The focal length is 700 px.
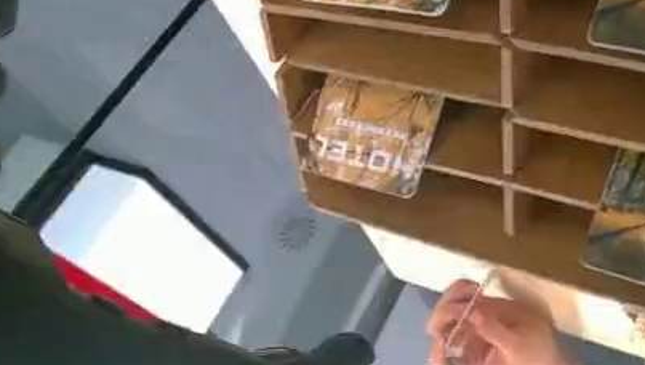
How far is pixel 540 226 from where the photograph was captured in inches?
9.85

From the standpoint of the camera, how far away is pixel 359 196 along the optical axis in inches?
11.25

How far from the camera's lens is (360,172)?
10.49 inches

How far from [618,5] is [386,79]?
96 millimetres

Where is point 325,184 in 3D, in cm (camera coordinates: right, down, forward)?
(0.2, 0.1, 29.2)

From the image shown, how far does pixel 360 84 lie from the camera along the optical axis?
275 mm

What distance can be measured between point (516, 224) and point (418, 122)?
0.174ft

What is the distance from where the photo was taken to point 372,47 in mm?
262

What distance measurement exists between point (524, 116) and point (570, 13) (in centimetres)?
3.5

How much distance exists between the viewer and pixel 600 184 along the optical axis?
222mm

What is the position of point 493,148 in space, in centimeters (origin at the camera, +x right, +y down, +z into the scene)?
(6.2, -1.3, 24.6)

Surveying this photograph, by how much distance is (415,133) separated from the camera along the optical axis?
0.845 ft

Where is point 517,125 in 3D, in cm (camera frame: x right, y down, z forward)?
(6.6, -2.0, 22.9)

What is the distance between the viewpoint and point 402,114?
26.3cm

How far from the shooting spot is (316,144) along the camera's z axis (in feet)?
0.922
